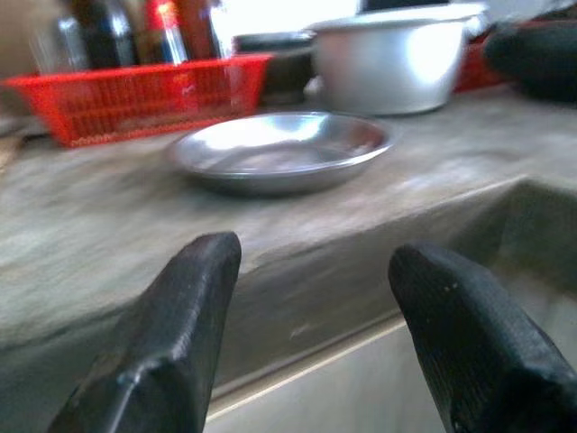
plate visible = 1
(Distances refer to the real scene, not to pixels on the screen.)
line length the point at (148, 69) to the point at (396, 80) = 30.3 cm
